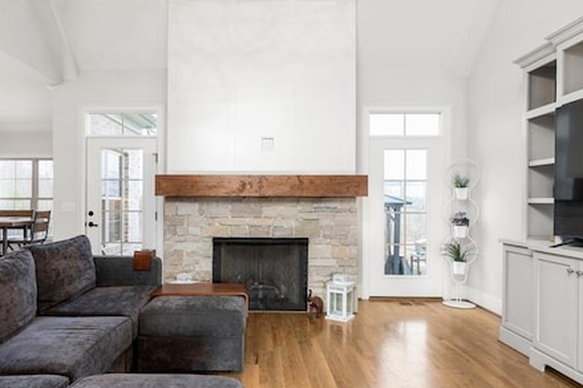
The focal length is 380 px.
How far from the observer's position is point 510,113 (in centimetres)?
407

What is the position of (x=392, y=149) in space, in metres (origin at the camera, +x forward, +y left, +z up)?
(4.76, -1.19, 0.53)

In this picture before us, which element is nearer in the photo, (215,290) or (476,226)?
(215,290)

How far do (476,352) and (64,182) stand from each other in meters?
4.64

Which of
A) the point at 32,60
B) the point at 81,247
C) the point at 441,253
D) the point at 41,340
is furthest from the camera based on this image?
the point at 441,253

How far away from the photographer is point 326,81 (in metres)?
4.22

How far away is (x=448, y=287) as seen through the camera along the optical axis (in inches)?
184

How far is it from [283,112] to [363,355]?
253 centimetres

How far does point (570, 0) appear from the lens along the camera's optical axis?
11.4ft

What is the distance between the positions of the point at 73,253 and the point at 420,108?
4045mm

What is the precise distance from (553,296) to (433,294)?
80.3 inches

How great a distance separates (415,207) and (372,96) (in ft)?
4.69

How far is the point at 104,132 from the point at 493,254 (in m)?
4.75

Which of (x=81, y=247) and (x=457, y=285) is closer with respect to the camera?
(x=81, y=247)

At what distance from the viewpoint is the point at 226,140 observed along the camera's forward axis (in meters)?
4.12

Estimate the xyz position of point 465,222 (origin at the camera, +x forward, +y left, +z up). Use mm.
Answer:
(4422, -1889, -322)

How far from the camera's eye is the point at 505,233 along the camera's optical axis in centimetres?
410

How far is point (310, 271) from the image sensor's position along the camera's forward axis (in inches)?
165

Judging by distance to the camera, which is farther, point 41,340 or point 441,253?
point 441,253

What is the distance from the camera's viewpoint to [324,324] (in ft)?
12.0

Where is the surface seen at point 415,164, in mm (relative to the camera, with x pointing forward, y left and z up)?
(4776, -1456, 352)

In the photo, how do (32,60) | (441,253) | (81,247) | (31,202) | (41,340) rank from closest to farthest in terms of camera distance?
1. (41,340)
2. (81,247)
3. (32,60)
4. (441,253)
5. (31,202)

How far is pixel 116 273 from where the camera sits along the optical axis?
9.85ft
